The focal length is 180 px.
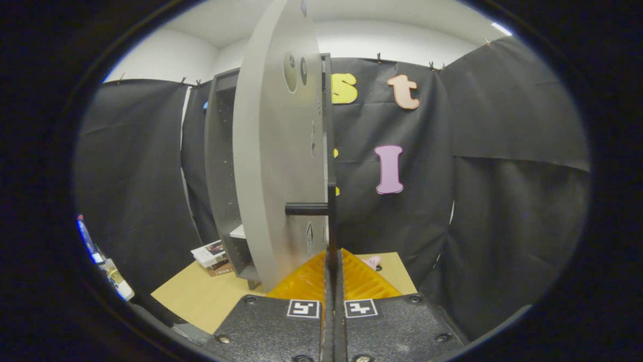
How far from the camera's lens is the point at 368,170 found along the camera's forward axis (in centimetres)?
95.4

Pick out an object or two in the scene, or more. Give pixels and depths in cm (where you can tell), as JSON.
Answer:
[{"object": "grey shoe cabinet door", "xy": [278, 148]}, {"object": "wooden table", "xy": [205, 298], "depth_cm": 46.1}, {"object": "pink shoe", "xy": [374, 262]}, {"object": "door handle", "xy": [324, 208]}]

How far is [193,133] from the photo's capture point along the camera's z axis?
0.96 m

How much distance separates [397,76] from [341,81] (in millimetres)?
353

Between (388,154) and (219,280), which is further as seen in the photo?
(388,154)

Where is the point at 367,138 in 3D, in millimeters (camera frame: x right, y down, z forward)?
(247, -266, 928)

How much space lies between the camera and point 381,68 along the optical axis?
2.783ft

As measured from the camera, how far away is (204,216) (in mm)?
1032

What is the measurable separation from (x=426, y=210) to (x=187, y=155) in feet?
5.39

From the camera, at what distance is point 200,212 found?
103.1 cm

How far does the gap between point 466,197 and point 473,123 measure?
1.591 ft

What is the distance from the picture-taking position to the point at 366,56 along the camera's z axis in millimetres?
854

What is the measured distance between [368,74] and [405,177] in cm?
75.2

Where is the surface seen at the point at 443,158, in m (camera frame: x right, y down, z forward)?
(0.728, -0.161, 0.885)

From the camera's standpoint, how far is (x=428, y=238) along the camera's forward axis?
38.68 inches

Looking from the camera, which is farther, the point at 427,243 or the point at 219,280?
the point at 427,243

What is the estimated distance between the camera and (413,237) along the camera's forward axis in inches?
39.14
